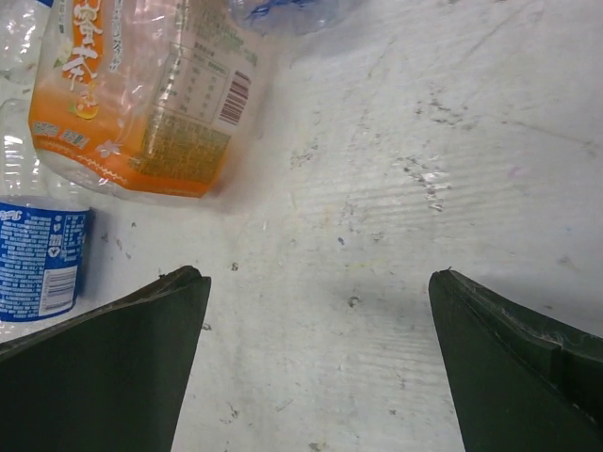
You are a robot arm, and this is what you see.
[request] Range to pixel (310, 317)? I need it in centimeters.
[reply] Roughly 21.8 centimeters.
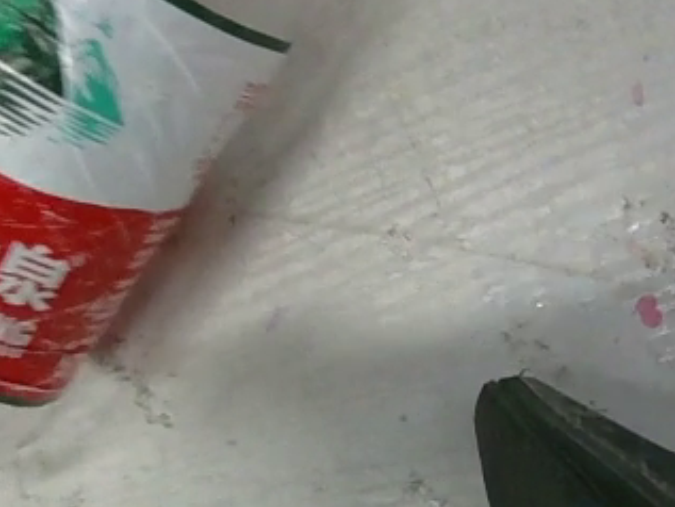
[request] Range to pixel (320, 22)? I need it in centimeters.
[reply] Roughly 18.1 centimeters.
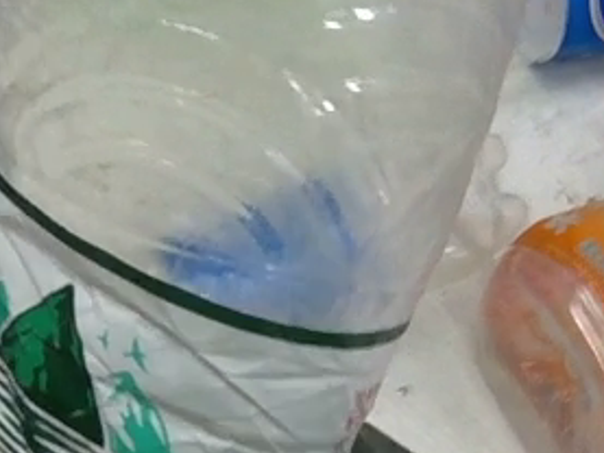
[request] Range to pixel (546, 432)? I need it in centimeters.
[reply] Roughly 35.9 centimeters.
